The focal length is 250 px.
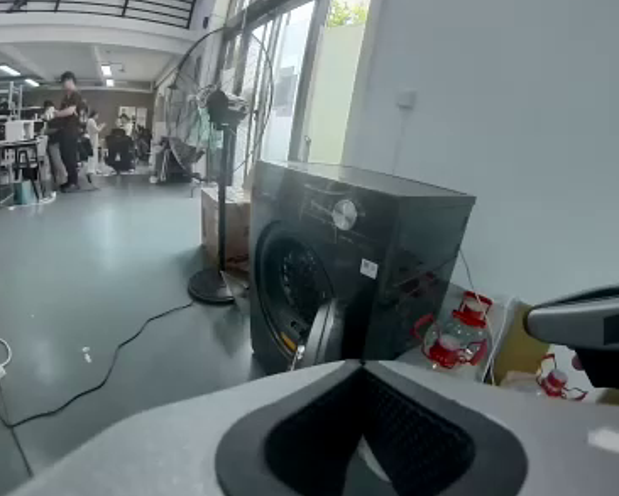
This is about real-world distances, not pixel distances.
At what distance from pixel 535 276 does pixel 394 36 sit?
4.440ft

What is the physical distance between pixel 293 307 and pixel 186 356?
0.610 m

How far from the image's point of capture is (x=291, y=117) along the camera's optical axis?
2.244m

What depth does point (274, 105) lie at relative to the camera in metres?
2.476

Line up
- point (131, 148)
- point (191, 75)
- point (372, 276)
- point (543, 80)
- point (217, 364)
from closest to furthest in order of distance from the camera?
1. point (372, 276)
2. point (543, 80)
3. point (217, 364)
4. point (191, 75)
5. point (131, 148)

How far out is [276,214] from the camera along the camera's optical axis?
2.393ft

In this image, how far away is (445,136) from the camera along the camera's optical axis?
961 millimetres

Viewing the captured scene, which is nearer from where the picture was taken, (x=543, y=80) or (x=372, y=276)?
(x=372, y=276)

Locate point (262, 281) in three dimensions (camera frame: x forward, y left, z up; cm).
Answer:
(92.0, 16.8, -12.1)

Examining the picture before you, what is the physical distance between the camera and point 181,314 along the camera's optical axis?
1.319 metres

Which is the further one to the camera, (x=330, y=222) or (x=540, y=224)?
(x=540, y=224)

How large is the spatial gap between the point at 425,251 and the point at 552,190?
64.9 centimetres

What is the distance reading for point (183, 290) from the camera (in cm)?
150.4

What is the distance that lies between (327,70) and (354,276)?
1985 mm

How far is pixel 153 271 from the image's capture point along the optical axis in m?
1.642

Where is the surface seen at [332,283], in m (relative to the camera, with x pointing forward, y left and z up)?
(0.590, -0.052, -0.083)

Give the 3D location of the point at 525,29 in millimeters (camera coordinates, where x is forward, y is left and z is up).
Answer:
(584, -810, 876)

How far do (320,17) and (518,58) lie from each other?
1.831 metres

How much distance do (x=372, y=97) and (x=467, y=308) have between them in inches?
45.82

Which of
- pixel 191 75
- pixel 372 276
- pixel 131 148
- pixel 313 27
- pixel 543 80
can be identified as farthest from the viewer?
pixel 131 148

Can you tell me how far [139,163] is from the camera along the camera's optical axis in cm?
443.3

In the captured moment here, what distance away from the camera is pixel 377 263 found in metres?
0.475

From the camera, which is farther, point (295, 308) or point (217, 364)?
point (217, 364)
